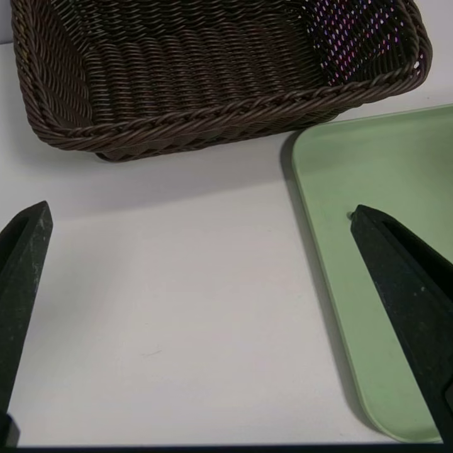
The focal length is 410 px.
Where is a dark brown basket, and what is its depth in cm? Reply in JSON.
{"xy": [156, 77], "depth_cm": 39.9}
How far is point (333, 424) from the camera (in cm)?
30.2
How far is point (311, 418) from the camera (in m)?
0.30
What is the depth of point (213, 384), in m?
0.31
